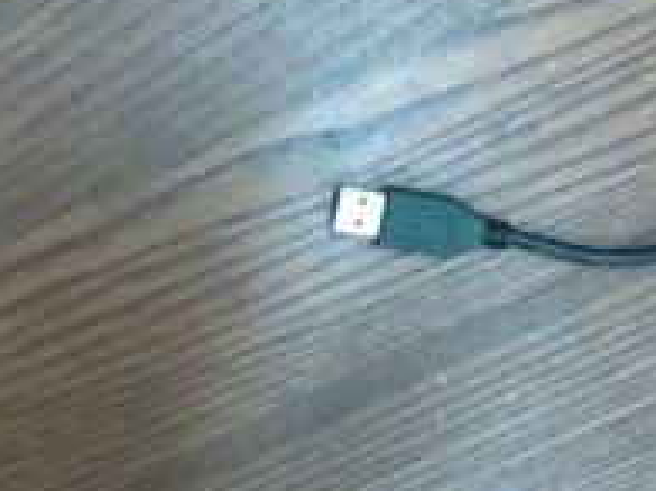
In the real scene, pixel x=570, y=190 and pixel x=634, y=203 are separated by 1.8 centimetres, point to point.
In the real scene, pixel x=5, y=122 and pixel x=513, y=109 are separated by 14.0 centimetres, point to point.
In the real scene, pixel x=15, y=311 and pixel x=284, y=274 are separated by 7.5 centimetres, point to point.
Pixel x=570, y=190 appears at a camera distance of 30.8 centimetres.
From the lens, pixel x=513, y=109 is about 30.5 centimetres away.
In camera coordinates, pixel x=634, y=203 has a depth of 30.9 centimetres.
